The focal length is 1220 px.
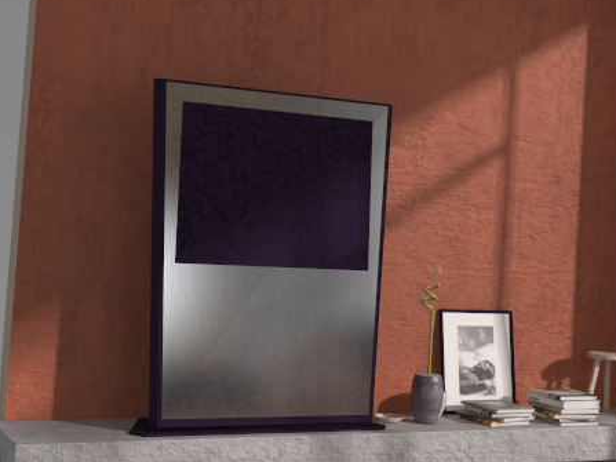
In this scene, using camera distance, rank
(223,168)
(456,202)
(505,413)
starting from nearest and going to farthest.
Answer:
(223,168) < (505,413) < (456,202)

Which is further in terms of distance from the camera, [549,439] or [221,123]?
[549,439]

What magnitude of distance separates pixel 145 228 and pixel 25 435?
1124mm

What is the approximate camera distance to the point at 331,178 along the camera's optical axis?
231 inches

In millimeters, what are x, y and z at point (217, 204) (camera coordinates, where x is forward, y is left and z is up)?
(5640, 412, 122)

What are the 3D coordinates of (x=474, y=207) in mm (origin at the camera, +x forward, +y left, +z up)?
(6686, -918, 128)

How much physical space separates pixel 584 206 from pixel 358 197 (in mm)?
1716

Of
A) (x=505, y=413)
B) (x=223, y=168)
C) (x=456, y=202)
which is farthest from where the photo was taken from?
(x=456, y=202)

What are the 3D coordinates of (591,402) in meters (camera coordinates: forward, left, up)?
(6.40, -1.49, -0.90)

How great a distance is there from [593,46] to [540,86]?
45 cm

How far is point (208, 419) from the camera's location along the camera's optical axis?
5.60 metres

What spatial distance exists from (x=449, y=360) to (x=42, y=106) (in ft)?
8.21

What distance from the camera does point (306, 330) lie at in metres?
5.80

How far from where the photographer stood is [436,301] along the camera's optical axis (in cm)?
660

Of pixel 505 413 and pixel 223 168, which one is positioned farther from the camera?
pixel 505 413

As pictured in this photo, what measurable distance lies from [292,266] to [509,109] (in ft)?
5.77

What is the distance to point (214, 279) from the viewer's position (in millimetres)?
5628

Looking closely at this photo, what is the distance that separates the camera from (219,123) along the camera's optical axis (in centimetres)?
566

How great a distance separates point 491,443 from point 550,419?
1.59 feet

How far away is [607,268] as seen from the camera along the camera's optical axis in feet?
23.2

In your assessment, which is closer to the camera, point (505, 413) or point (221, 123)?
point (221, 123)

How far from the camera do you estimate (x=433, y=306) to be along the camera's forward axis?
6.60 meters

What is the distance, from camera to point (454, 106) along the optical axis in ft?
21.7
